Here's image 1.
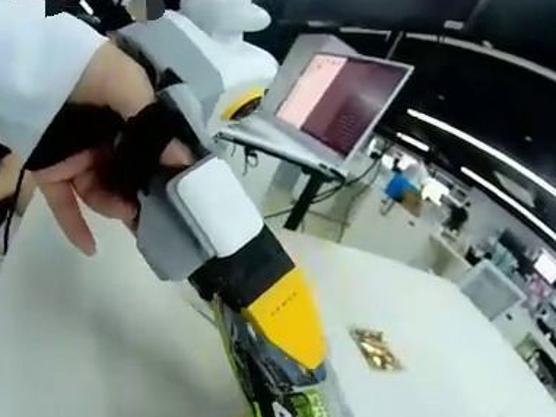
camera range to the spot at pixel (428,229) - 238.2 cm
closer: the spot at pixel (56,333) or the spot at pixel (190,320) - The spot at pixel (56,333)
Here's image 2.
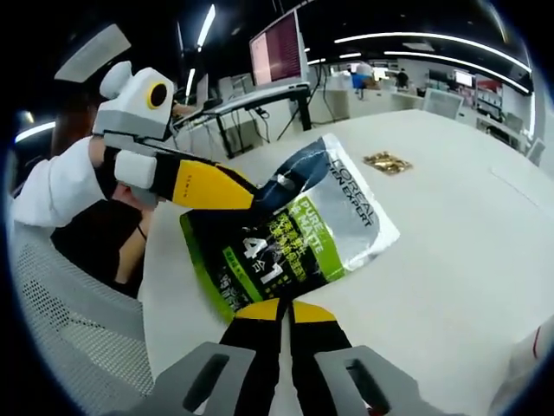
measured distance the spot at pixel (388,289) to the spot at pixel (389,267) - 2.0 cm
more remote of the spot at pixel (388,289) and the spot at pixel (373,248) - The spot at pixel (373,248)
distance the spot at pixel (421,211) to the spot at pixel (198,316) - 23.9 cm
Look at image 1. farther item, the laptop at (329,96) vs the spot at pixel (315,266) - The laptop at (329,96)
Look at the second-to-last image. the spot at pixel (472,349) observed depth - 48.9 cm
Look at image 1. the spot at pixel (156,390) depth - 15.4 cm
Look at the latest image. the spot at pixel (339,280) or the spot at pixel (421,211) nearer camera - The spot at pixel (339,280)
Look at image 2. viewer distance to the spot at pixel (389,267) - 12.5 cm
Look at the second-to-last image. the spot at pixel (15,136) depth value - 9.8 cm
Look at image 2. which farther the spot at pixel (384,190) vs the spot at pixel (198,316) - The spot at pixel (384,190)
